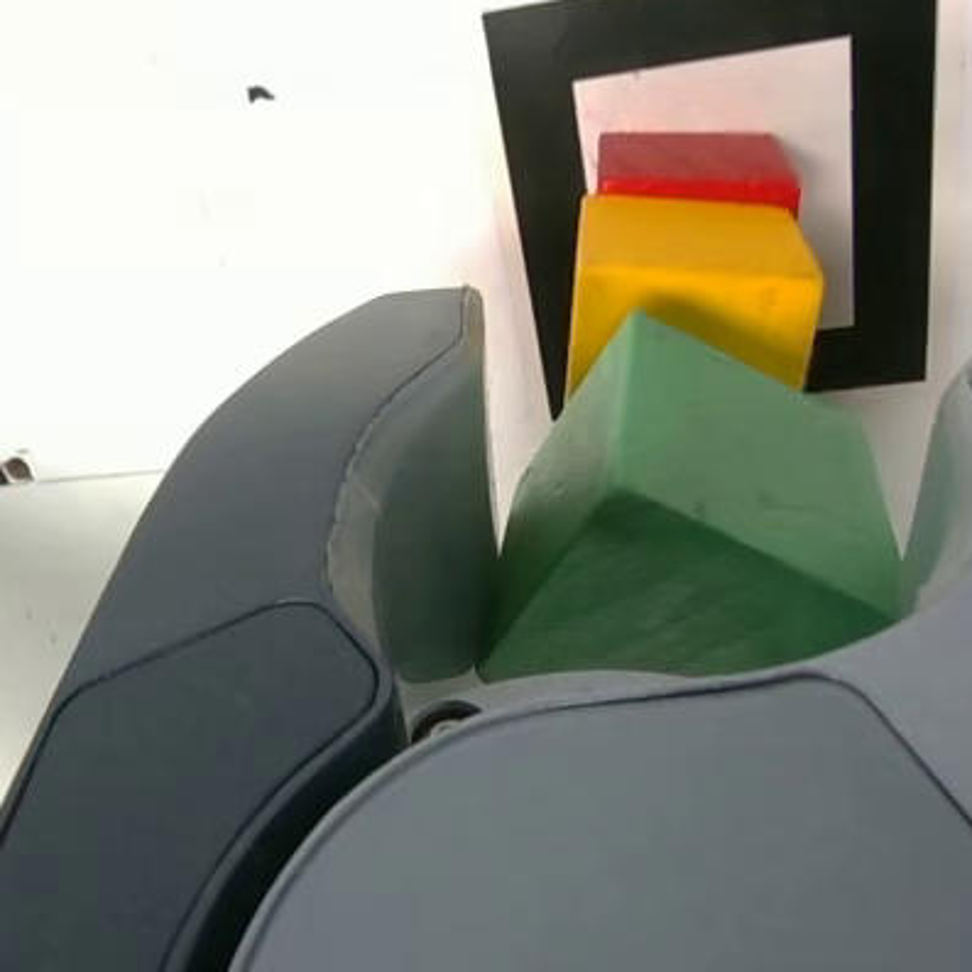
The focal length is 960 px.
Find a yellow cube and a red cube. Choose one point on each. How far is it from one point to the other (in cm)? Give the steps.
Yellow cube: pixel (699, 287), depth ~ 15.8 cm
Red cube: pixel (699, 165), depth ~ 19.8 cm
Gap in the image plane ~ 3.1 cm
Depth gap = 19.8 - 15.8 = 4.0 cm
Straight-line distance = sqrt(gap in the image plane**2 + depth gap**2) = sqrt(3.1**2 + 4.0**2) = 5.1 cm
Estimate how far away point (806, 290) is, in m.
0.15
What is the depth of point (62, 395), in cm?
27.6
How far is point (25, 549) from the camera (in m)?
0.30
